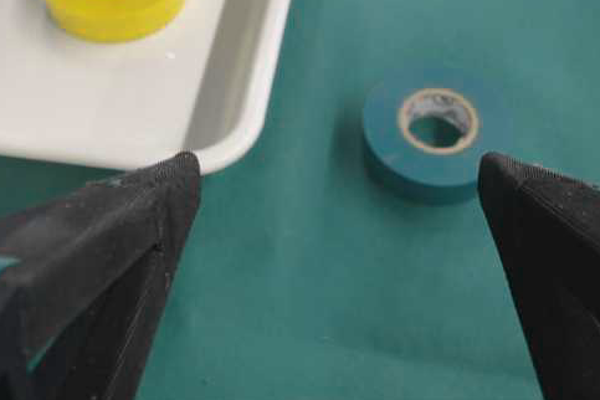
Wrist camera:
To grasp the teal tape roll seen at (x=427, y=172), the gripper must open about 3 inches.
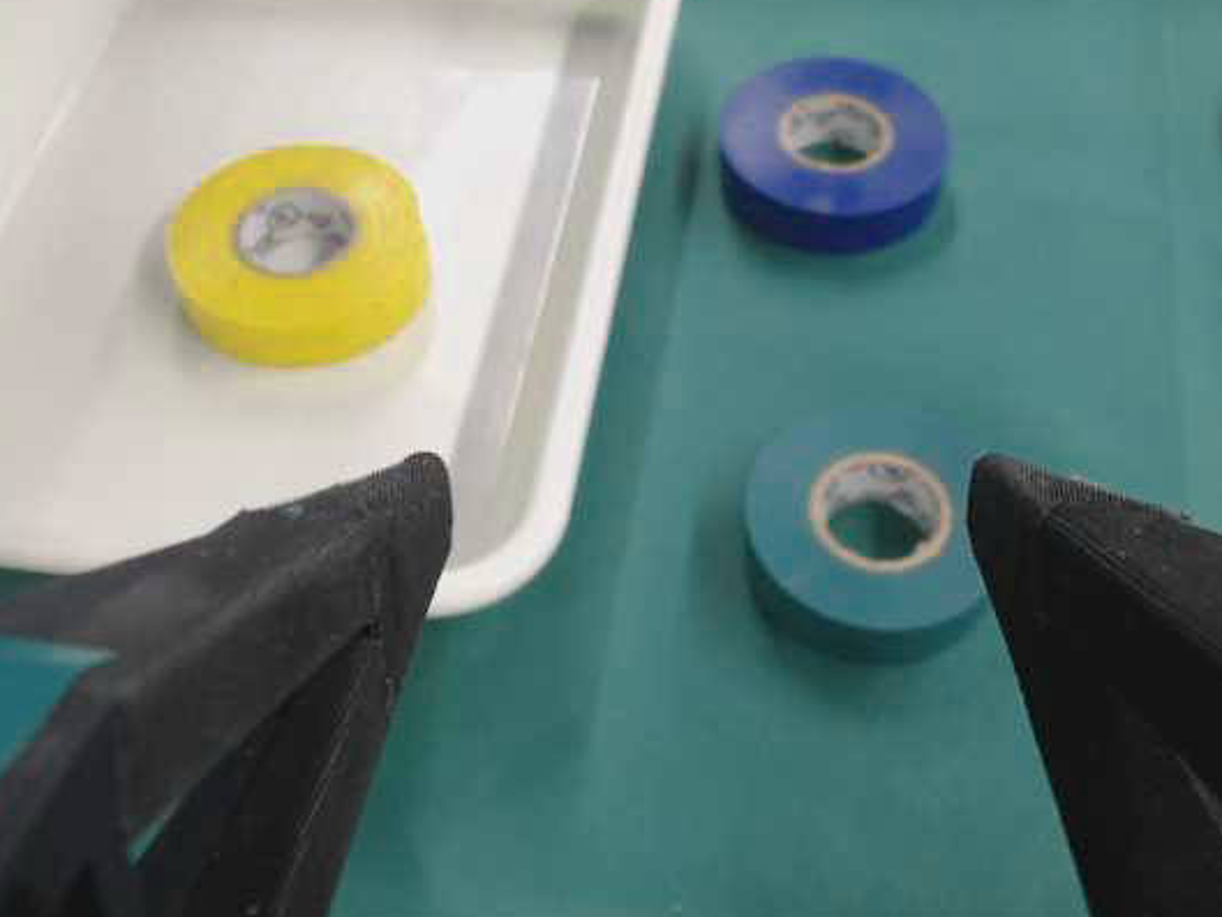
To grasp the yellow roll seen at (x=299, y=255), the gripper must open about 3 inches.
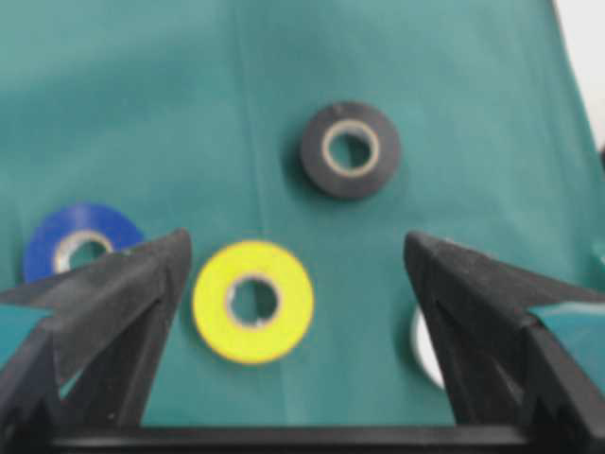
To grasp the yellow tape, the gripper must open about 3 inches.
